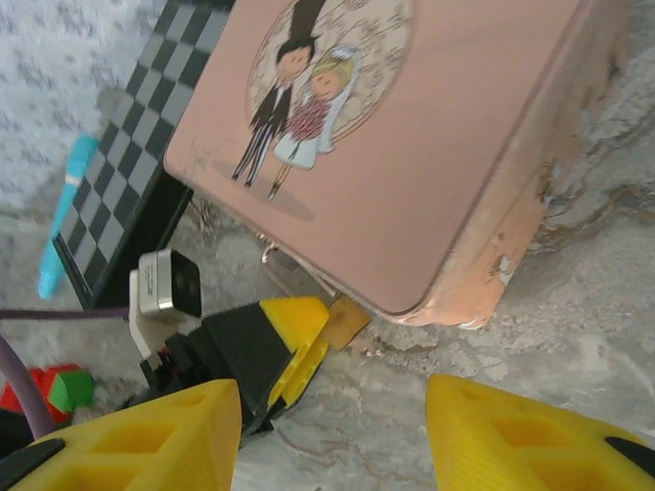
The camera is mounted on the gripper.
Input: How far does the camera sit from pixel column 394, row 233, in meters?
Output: about 0.168 meters
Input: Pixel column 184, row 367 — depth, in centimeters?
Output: about 21.1 centimeters
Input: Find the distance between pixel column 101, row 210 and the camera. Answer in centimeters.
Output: about 45.3 centimeters
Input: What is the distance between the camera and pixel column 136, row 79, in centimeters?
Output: about 48.0 centimeters
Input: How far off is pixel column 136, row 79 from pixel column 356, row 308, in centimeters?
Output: about 41.6 centimeters
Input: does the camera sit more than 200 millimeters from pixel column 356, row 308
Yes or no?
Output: yes
